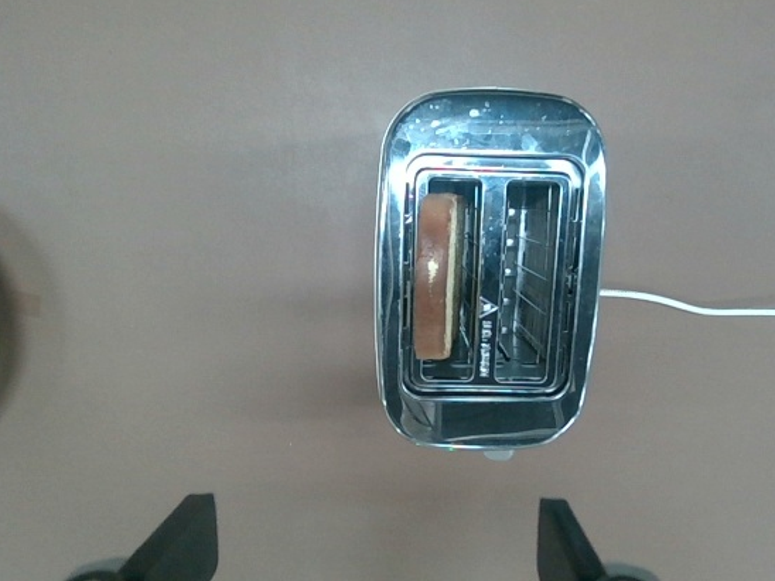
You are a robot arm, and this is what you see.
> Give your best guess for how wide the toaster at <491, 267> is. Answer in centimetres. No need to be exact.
15 centimetres.
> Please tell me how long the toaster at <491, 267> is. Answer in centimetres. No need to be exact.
25 centimetres.
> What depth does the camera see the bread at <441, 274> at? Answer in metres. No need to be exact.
0.35 metres.
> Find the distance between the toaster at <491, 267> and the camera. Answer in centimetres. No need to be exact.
37 centimetres.
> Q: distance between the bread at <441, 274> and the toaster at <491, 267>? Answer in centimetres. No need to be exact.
4 centimetres.
